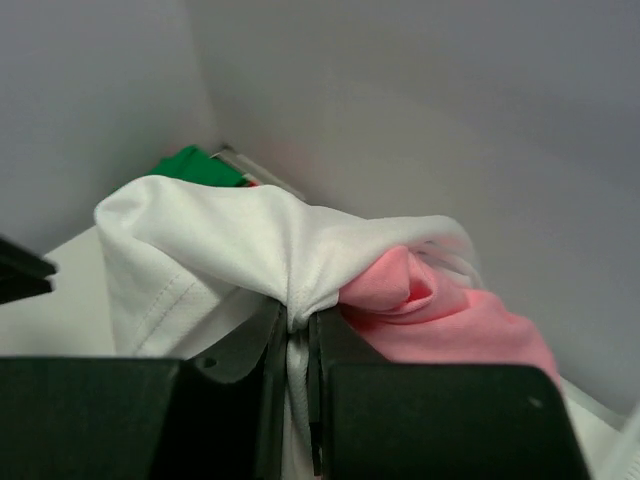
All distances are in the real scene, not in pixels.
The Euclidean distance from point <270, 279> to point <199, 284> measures 3.7 cm.
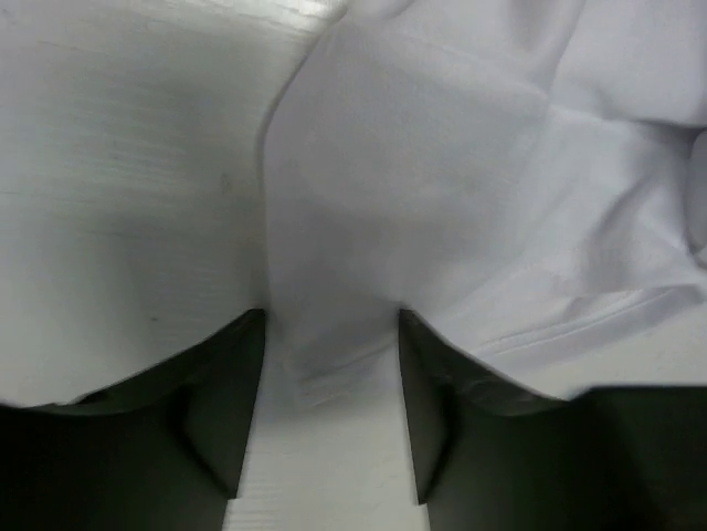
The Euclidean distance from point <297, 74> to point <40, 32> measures 6.1 cm.
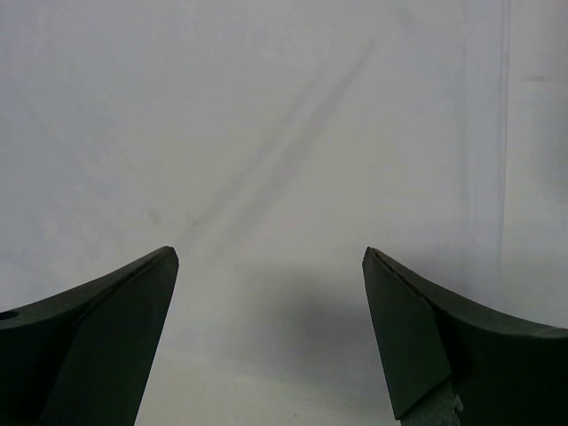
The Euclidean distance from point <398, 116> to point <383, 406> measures 18.1 cm.
